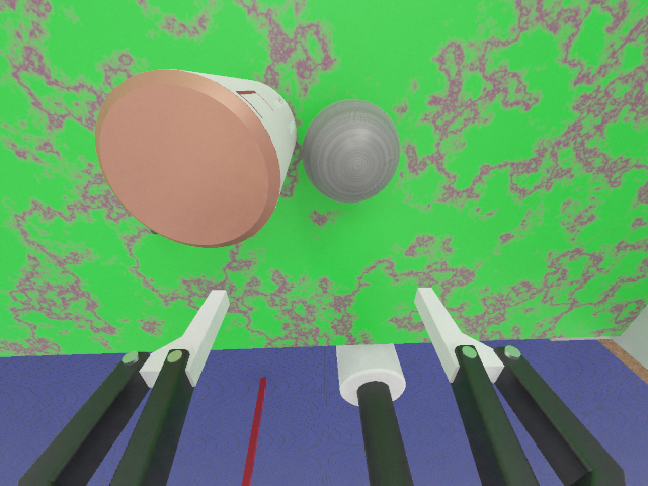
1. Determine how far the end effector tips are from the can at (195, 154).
roughly 7.9 centimetres
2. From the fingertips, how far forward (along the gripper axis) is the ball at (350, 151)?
5.9 centimetres more.
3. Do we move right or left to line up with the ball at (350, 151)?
Right, that's it.
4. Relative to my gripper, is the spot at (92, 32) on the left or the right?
Looks like left.
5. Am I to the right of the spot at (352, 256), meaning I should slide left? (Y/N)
N
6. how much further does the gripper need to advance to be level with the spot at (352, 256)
Around 12.4 centimetres to go.
